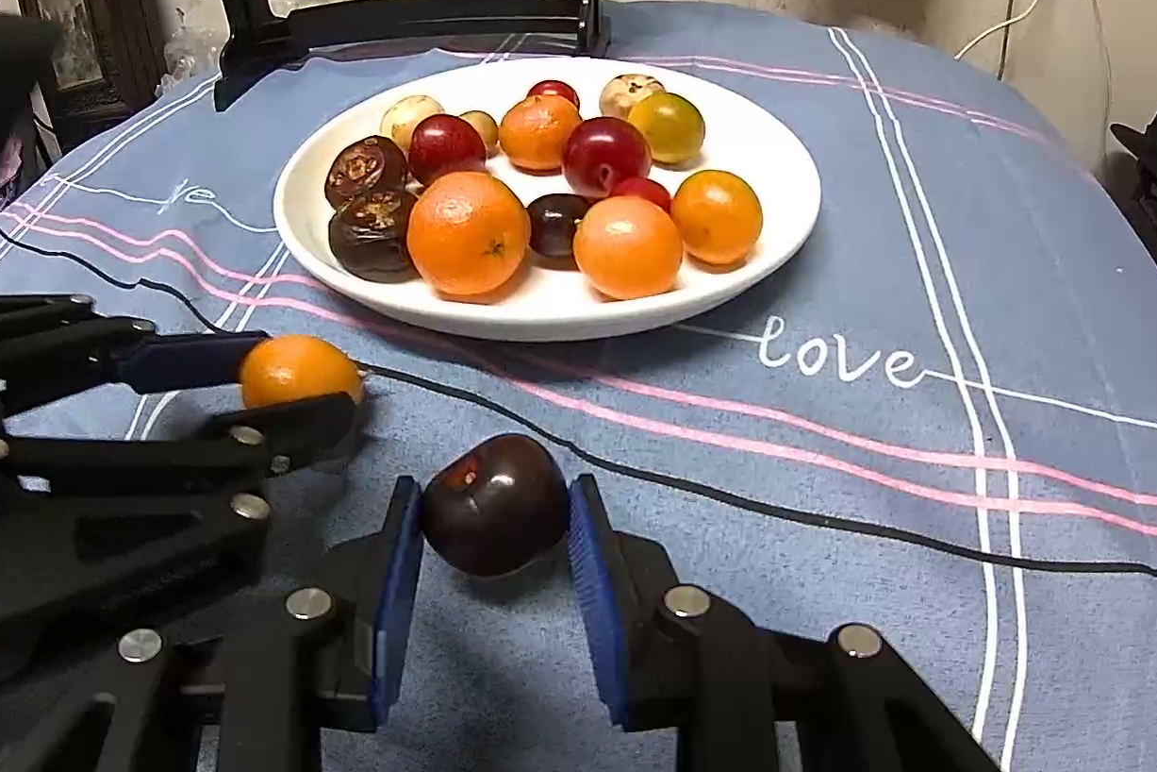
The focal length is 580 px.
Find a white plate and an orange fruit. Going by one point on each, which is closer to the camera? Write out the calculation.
White plate: at (468, 90), depth ≈ 34.1 cm
Orange fruit: at (468, 226), depth ≈ 19.6 cm
Depths: 19.6 < 34.1
Closer to the camera: orange fruit
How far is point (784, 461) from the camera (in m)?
0.16
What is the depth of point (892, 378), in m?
0.17
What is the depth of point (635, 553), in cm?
9.4
